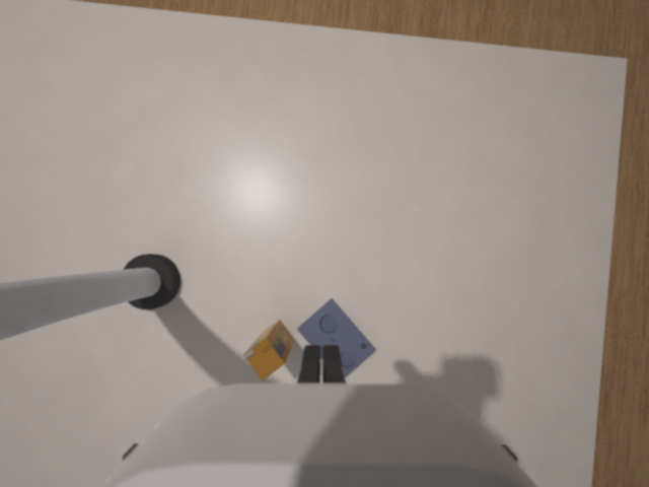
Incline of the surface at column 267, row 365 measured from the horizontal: 0°
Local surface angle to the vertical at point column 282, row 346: 0°
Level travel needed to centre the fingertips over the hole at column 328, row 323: 2.1 in
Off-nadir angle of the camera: 2°
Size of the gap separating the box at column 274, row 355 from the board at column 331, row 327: 0.6 in
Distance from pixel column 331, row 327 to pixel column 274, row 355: 4.9 in
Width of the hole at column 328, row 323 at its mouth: 1.2 in
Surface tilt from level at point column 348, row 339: 0°
